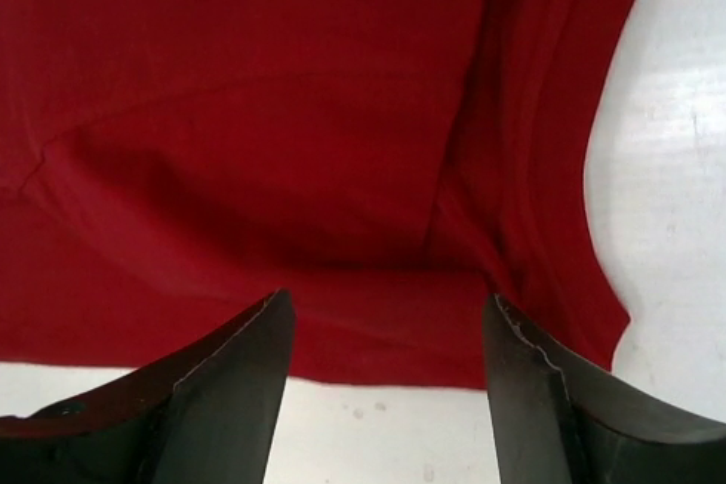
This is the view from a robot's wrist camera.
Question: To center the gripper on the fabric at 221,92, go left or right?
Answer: left

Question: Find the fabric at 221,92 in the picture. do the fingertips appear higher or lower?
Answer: lower

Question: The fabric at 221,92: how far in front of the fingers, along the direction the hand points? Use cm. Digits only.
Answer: 10.1

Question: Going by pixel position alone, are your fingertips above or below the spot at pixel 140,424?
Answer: above

